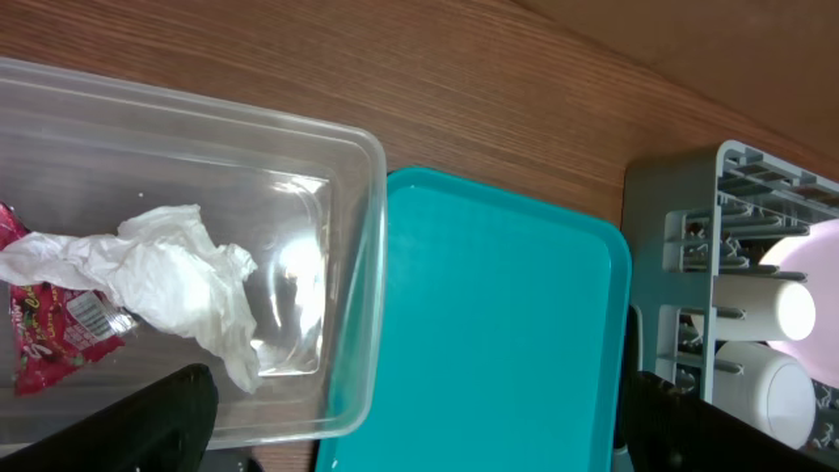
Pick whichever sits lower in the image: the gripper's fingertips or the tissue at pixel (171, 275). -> The gripper's fingertips are lower in the image.
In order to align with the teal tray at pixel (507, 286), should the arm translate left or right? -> Going by the photo, right.
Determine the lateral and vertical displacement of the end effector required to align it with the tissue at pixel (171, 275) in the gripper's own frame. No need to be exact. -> Go 15 cm to the left and 6 cm down.
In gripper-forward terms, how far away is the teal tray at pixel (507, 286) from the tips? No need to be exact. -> About 28 cm, forward only.
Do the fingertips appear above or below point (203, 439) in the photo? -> In the photo, the fingertips are above point (203, 439).
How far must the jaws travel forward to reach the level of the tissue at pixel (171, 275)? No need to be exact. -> 15 cm or so.
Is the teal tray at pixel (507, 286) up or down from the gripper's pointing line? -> Move down.
